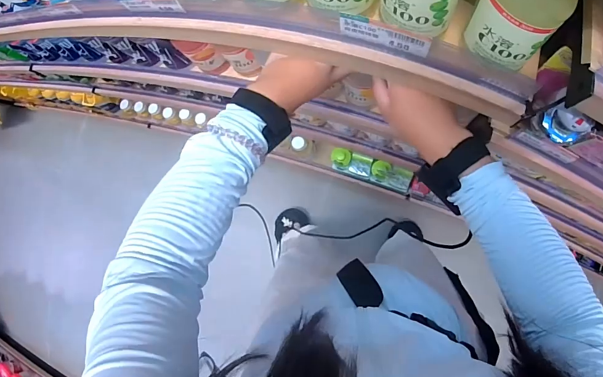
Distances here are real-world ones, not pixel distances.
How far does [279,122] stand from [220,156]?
0.246 feet

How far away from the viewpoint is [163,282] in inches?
10.76

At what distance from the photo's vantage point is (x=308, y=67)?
1.263 ft

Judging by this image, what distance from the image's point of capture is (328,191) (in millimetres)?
1530

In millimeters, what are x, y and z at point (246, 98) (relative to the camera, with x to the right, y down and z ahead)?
(-57, -95, 384)

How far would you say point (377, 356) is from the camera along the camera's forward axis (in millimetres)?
218

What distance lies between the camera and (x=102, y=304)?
0.25m

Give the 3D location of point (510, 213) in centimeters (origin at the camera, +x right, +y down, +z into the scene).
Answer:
(19.0, 1.5, 30.9)

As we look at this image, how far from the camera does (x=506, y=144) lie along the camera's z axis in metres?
0.43

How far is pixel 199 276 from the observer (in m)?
0.31

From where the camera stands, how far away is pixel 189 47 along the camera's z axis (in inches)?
21.76

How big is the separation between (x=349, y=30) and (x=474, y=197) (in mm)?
193

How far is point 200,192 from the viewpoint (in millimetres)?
320

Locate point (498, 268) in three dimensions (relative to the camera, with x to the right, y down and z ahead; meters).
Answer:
(0.189, 0.070, 0.321)
